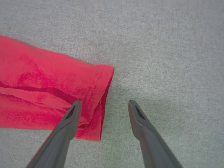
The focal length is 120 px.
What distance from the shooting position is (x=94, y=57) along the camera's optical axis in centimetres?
16.8

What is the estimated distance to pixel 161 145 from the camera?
65 millimetres

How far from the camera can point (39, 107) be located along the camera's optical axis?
0.143 metres

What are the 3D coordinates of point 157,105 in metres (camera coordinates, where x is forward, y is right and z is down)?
(0.164, 0.062, 0.030)

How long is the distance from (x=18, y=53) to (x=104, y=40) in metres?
0.121

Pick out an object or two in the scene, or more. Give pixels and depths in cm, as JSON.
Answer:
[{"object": "garment", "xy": [23, 79], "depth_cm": 13.7}]

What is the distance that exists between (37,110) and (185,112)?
0.660 ft

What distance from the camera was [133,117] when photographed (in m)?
0.091

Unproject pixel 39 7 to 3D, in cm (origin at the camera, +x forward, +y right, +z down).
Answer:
(17.6, -12.1, -12.8)

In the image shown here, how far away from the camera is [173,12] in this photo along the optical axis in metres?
0.195

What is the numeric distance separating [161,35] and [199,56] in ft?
0.218

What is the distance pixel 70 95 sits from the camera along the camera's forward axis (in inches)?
5.60

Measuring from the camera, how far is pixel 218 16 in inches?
7.90

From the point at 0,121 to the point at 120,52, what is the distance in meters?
0.198

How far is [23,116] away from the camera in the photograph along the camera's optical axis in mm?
143
